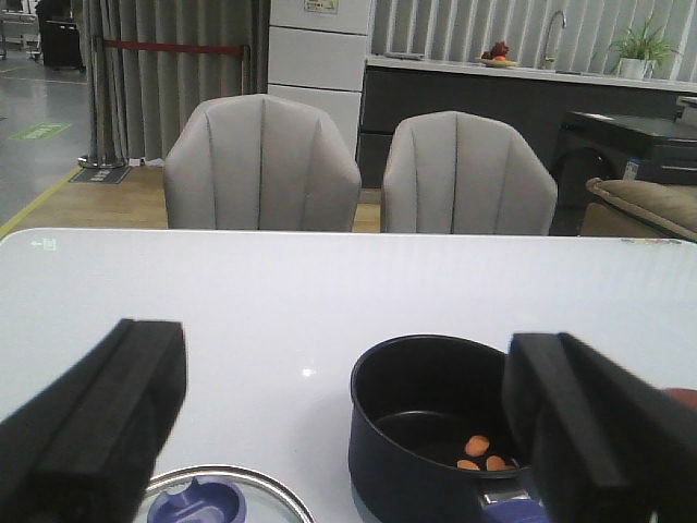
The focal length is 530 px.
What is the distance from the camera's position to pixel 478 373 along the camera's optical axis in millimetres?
493

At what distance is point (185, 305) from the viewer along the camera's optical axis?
2.269 ft

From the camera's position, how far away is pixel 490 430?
49.5 cm

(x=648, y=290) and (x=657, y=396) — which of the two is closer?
(x=657, y=396)

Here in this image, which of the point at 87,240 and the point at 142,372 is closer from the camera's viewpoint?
the point at 142,372

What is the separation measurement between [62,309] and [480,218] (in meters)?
1.125

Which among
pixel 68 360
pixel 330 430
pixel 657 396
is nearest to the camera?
pixel 657 396

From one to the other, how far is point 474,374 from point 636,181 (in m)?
1.663

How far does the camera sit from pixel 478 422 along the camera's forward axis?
0.503 meters

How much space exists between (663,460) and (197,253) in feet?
2.703

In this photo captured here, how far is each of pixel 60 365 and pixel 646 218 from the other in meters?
1.727

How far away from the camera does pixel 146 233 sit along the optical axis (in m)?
0.896

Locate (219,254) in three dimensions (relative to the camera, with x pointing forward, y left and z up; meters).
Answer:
(0.849, 0.207, -0.027)

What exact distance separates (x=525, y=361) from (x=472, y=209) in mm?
1450

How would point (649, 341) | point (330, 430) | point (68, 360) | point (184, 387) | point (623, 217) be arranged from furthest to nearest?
point (623, 217) > point (649, 341) > point (68, 360) > point (330, 430) > point (184, 387)

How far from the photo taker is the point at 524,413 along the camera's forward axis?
98 mm

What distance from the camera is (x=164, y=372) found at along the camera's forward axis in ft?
0.310

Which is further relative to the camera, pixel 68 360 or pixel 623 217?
pixel 623 217

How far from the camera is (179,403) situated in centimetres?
10.4

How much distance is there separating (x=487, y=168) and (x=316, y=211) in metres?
0.494

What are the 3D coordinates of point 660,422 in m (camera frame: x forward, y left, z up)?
(0.075, -0.043, -0.026)

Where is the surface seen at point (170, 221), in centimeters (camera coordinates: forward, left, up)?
(133.3, 44.5, 3.9)

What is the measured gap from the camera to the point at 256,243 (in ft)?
2.968
